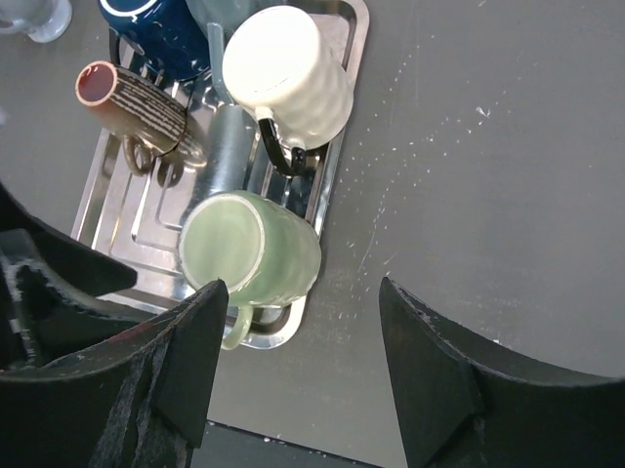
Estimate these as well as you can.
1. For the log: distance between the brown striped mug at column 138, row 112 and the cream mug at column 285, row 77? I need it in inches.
Roughly 5.9 in.
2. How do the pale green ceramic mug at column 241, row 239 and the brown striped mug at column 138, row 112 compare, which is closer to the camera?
That would be the pale green ceramic mug.
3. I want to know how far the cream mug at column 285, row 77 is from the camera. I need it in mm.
I'd estimate 274 mm.
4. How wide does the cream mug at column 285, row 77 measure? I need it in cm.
8.0 cm, roughly.
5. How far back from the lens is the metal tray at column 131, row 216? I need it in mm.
Approximately 393 mm.
